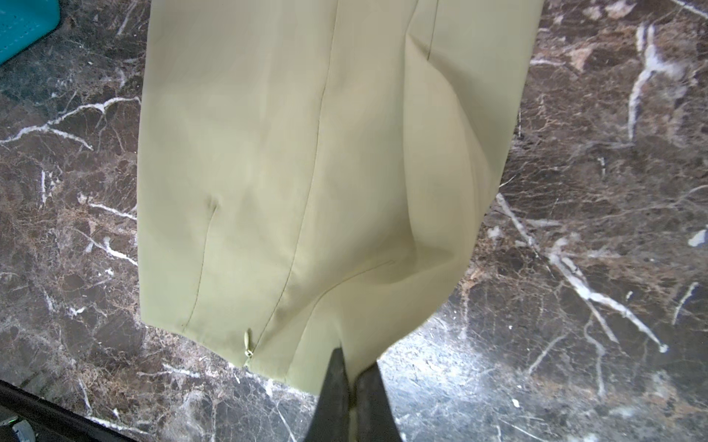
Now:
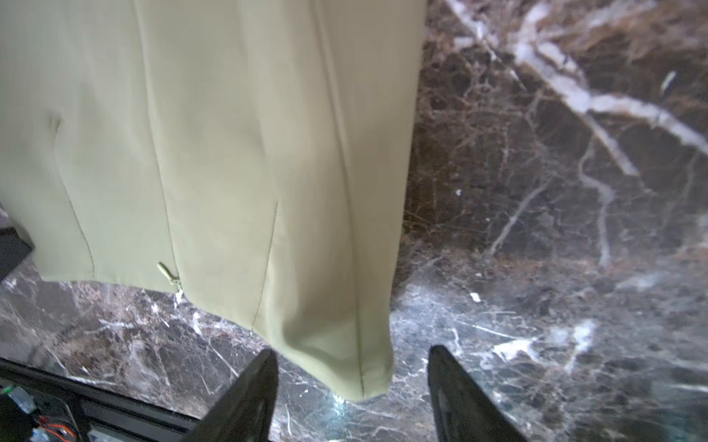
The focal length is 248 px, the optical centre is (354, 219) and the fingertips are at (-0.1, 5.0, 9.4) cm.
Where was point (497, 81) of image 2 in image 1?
[538, 269]
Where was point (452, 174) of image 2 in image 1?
[507, 314]
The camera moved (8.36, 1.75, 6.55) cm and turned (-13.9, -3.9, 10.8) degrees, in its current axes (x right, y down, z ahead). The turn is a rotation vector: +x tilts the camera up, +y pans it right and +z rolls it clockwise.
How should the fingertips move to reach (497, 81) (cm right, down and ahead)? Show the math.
In image 1: (538, 269)
Lens distortion: small, but non-square pixels can throw off triangulation
Depth by eye ~ 9.9 cm
Right of the camera ~ 5.7 cm
Down from the camera ~ -5.1 cm
From the fingertips = (right, down, depth) - fingertips = (5.7, -5.1, 9.9) - (-0.1, 5.0, 9.4) = (5.8, -10.1, 0.5) cm
Would closing now pinch that exact spot? no
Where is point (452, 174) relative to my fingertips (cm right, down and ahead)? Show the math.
In image 1: (507, 314)
Lens distortion: small
Without the rotation = (507, 314) rotated by (13.9, 3.9, -10.8) degrees = (533, 222)
Shift in x = 533 - 452 = 81 px
Pixels from centre = 533 - 354 = 179 px
Depth = (focal length * move right - pixels from centre * move ahead) / shift = (248 * 8.36 - 179 * 6.55) / 81 = (2073.28 - 1172.45) / 81 = 900.83 / 81 = 11.1 cm
Right of the camera = (x - centre x) * depth / focal length = (452 - 354) * 11.1 / 248 = 4.4 cm
Down from the camera = (y - centre y) * depth / focal length = (174 - 219) * 11.1 / 248 = -2.0 cm
From the fingertips = (right, down, depth) - fingertips = (4.4, -2.0, 11.1) - (-0.1, 5.0, 9.4) = (4.5, -7.0, 1.7) cm
Would closing now pinch that exact spot? no
